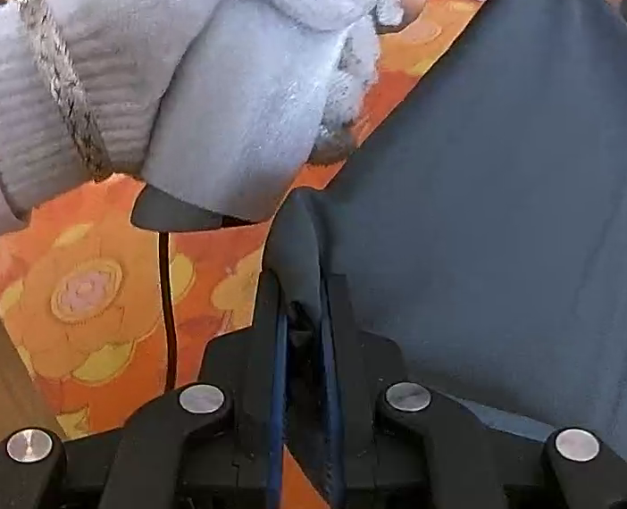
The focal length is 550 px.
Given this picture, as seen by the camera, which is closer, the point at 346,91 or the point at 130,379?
the point at 346,91

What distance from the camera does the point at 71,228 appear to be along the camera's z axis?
1.417 ft

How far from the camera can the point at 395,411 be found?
0.256ft

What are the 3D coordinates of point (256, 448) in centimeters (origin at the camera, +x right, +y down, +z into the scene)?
(-0.8, 2.8, 7.4)

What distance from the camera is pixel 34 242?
0.430m

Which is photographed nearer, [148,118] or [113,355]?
[148,118]

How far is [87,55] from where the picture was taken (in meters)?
0.124

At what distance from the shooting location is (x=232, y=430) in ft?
0.255

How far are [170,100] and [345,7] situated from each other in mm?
51

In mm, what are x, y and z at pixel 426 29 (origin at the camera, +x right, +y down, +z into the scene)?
(120, -231, 531)

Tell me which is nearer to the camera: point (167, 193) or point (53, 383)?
point (167, 193)

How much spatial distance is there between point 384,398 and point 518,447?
22mm

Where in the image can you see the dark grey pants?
(602,212)

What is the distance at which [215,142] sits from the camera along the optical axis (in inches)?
5.46

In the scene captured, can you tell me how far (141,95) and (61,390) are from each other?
0.852ft

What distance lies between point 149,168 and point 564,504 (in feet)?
0.407

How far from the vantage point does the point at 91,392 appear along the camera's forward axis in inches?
12.52

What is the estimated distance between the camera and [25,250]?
0.426 meters
